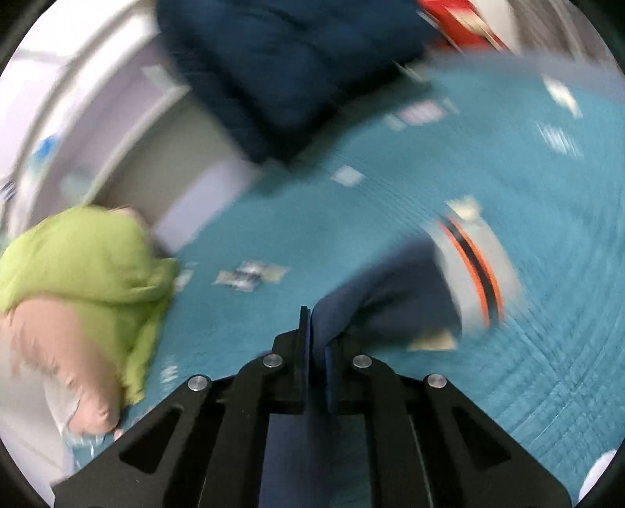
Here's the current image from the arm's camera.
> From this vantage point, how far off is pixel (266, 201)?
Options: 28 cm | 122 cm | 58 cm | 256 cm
58 cm
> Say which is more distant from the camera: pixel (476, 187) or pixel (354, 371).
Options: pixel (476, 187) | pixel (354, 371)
pixel (476, 187)
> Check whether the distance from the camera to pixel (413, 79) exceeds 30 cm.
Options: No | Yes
Yes
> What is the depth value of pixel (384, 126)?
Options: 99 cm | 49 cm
49 cm
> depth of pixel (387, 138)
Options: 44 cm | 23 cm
44 cm
